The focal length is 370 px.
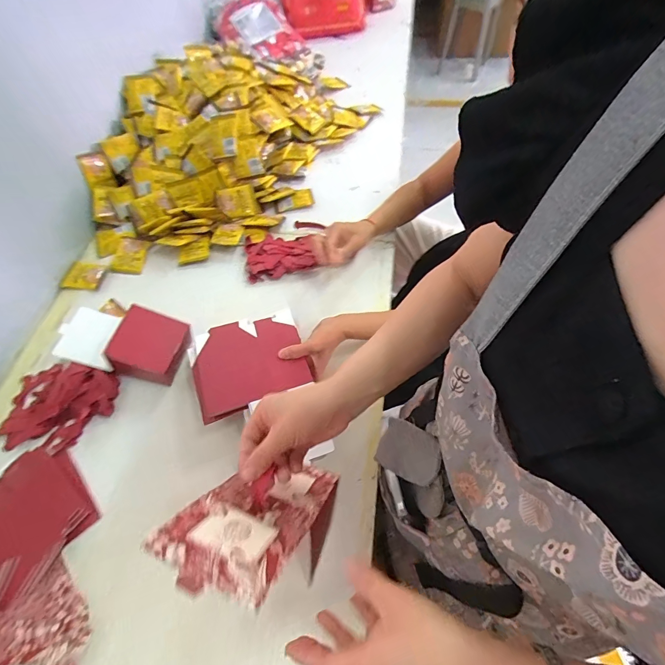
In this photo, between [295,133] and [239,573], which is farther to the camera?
[295,133]

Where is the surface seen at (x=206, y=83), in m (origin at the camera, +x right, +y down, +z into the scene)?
(-0.320, -0.629, 0.920)

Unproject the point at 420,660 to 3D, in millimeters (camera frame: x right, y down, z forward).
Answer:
(62, 230, 260)

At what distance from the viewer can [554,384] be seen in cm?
21.2

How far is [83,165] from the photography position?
849mm

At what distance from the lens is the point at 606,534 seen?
7.05 inches

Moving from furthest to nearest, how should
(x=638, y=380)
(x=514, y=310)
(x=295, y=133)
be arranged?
(x=295, y=133)
(x=514, y=310)
(x=638, y=380)

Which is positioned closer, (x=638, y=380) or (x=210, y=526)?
(x=638, y=380)

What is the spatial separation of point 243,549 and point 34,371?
683mm

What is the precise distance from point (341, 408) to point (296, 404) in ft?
0.142

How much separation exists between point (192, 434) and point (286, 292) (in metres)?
0.333

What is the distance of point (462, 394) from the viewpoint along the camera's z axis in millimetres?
290

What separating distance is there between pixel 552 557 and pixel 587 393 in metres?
0.094

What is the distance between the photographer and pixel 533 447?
8.61 inches

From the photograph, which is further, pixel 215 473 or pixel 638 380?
pixel 215 473

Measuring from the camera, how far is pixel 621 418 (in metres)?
0.179

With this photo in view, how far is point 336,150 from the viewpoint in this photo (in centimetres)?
101.2

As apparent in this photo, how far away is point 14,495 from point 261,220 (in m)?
0.667

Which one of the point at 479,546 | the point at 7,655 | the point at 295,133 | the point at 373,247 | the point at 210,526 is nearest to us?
the point at 210,526

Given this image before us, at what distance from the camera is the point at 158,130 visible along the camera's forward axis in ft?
2.938

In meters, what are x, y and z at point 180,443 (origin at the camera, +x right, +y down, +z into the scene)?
(-0.249, 0.181, 0.601)

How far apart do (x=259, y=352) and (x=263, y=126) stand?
1.972ft

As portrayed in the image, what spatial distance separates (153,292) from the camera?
0.789 meters
